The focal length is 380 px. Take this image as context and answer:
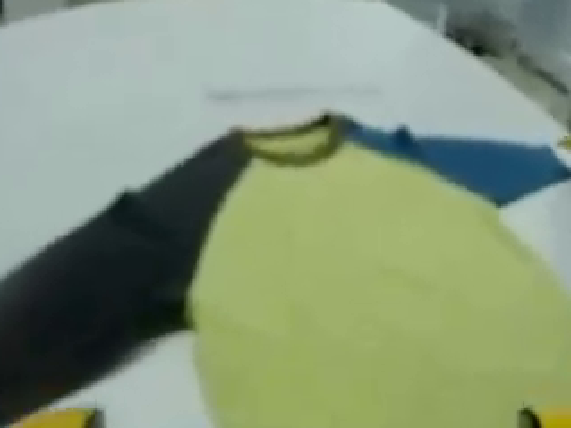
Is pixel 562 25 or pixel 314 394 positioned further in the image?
pixel 562 25

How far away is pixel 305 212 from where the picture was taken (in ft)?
1.12

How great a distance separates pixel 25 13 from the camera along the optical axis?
1533 millimetres

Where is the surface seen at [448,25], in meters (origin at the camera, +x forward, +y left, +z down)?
(2.988, -1.457, -1.782)

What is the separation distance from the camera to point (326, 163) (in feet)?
1.30

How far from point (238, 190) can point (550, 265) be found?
352 millimetres

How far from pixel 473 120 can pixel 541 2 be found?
503.4 centimetres

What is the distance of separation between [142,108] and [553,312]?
51.7cm

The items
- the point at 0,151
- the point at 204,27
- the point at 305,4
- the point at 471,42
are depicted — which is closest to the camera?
the point at 0,151

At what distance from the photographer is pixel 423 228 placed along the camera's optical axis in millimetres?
351

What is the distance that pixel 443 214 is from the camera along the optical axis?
37.2 cm

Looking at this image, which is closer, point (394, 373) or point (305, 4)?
point (394, 373)

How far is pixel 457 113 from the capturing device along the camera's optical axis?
57.0cm

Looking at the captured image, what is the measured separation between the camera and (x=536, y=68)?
4034mm

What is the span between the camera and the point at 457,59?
0.81 m

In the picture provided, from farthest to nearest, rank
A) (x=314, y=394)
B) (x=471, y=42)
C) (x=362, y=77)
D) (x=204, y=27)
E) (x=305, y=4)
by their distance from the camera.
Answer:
1. (x=471, y=42)
2. (x=305, y=4)
3. (x=204, y=27)
4. (x=362, y=77)
5. (x=314, y=394)

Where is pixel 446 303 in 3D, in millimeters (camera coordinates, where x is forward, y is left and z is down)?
(294, -135, 73)

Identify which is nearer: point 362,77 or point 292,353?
point 292,353

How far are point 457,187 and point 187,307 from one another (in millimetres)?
325

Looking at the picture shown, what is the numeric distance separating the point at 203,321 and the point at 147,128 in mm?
252

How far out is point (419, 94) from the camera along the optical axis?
23.28 inches

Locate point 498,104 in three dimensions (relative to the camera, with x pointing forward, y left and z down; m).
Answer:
(0.654, -0.418, -0.229)

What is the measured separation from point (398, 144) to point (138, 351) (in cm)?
37.0
